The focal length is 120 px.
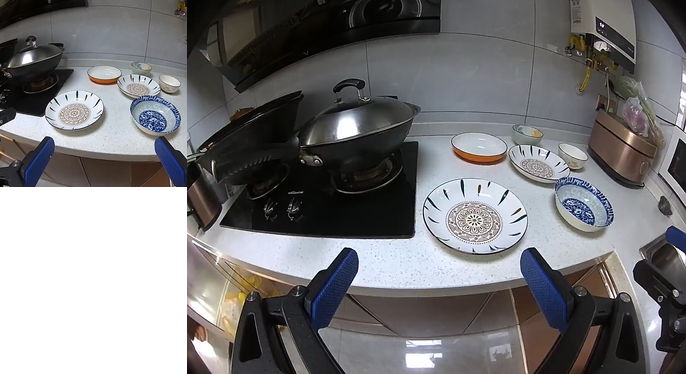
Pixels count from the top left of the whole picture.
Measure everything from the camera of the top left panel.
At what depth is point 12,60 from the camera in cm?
41.8

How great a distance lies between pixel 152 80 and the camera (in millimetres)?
522

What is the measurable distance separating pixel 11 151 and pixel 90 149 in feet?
1.523

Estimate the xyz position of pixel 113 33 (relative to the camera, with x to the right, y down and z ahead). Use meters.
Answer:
(0.109, -0.358, 0.664)

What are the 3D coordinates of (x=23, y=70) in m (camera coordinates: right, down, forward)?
(-0.268, -0.089, 0.409)

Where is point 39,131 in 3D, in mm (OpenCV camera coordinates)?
(-152, 103, 307)

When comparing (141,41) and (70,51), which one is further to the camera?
(70,51)

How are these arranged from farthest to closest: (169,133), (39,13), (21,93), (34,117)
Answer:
(39,13), (21,93), (34,117), (169,133)

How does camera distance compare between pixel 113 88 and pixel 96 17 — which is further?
pixel 96 17

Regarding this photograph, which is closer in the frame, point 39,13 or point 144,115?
point 144,115

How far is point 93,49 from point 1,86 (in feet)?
1.953

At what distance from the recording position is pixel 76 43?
74.9 centimetres

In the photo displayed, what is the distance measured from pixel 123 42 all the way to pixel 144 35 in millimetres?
133

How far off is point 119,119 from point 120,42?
1.685 ft

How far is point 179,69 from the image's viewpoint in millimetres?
644

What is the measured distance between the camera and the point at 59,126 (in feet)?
1.058

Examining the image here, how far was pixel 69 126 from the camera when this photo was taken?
325mm

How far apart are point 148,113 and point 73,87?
1.014ft

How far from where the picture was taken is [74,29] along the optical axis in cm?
70.2

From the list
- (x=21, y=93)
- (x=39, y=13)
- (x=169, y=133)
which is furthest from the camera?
(x=39, y=13)

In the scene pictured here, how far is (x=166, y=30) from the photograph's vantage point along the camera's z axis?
1.829 feet

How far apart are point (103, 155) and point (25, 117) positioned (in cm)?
27.3

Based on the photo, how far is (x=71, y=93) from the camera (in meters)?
0.429
